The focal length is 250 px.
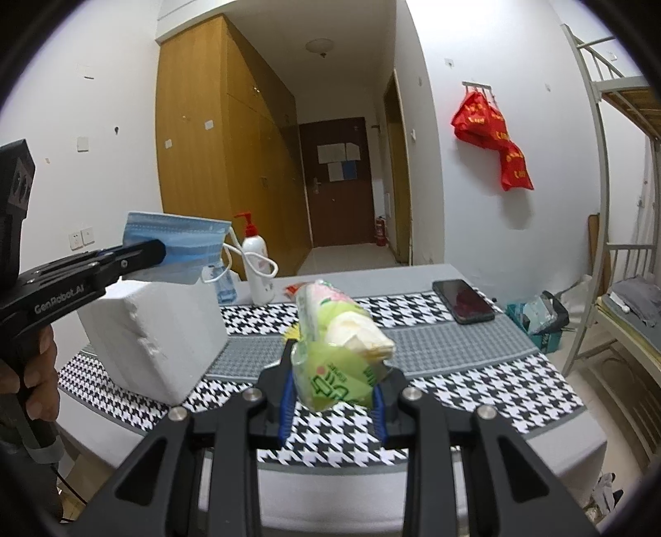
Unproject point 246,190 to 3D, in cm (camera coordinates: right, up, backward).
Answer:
(-62.4, 67.0, -171.4)

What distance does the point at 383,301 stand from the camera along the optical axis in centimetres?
49.3

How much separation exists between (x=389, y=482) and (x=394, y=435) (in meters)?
0.167

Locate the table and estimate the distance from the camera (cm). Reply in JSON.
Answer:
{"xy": [475, 343], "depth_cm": 32.4}

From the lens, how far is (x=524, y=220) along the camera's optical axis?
1.215 m

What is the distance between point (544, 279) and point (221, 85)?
2580mm

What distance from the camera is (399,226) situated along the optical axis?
2807 millimetres

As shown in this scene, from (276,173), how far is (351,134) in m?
1.798

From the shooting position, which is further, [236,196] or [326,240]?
[326,240]

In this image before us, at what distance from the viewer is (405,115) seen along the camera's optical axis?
1690mm

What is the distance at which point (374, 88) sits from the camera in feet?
9.154

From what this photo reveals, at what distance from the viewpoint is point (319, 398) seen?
3.18 inches

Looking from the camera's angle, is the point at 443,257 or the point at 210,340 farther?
the point at 443,257

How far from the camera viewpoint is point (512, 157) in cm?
101.9

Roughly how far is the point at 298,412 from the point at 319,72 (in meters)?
3.629

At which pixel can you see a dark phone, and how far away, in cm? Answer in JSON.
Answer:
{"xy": [463, 300], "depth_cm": 42.4}

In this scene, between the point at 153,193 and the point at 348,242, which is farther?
the point at 348,242

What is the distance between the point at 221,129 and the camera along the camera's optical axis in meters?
1.289

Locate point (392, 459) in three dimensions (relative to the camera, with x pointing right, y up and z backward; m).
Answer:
(0.057, -0.165, -0.187)
